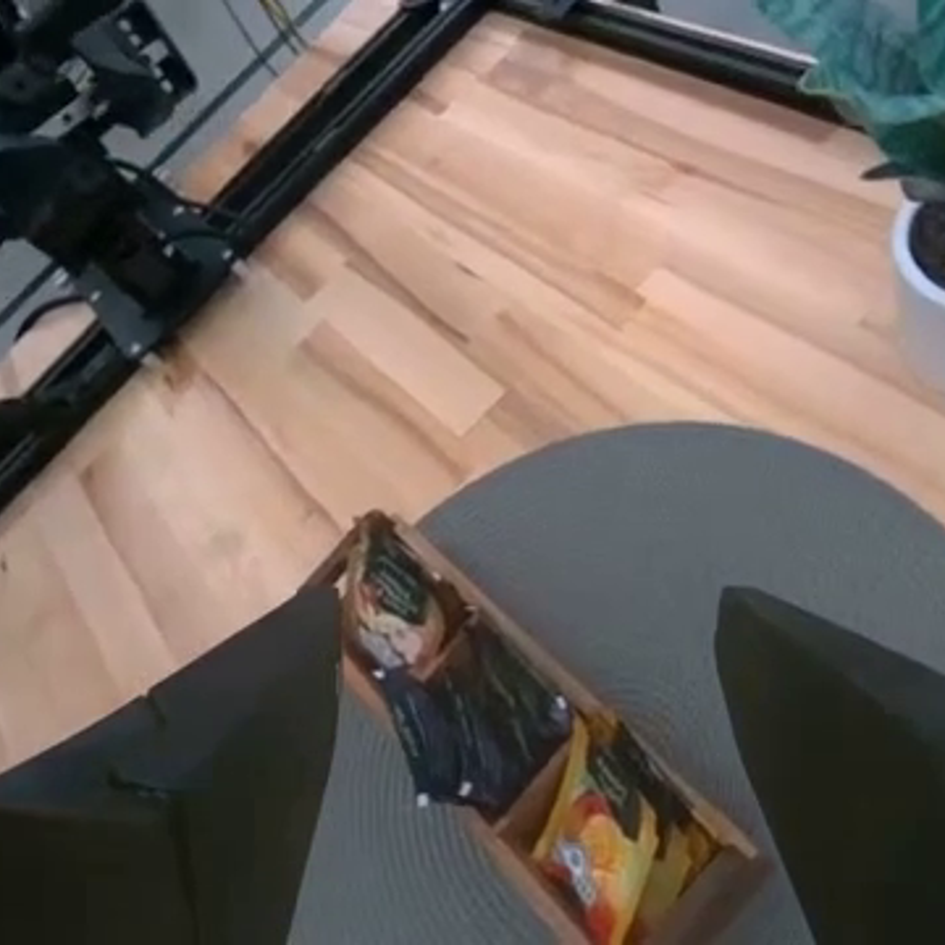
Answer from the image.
1. Forward distance along the gripper's pointing direction, fingertips to the brown wooden tray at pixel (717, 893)?
~142mm.
2. The brown wooden tray: lateral and vertical shift needed to align the TCP?
Right by 86mm / down by 198mm.
